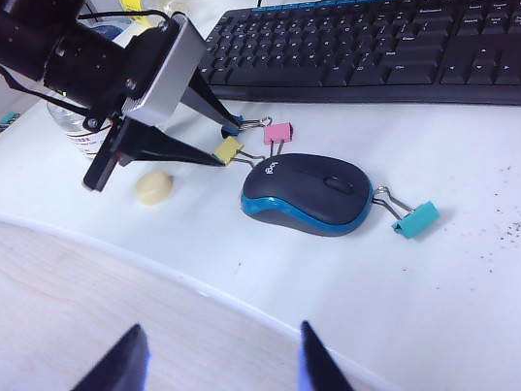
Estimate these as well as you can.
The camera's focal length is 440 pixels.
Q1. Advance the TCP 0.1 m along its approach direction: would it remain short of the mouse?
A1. yes

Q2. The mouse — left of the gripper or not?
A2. no

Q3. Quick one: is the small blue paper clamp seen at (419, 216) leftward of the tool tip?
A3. no

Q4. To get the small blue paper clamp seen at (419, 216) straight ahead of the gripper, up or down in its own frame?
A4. down

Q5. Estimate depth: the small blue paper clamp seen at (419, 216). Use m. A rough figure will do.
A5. approx. 0.27 m

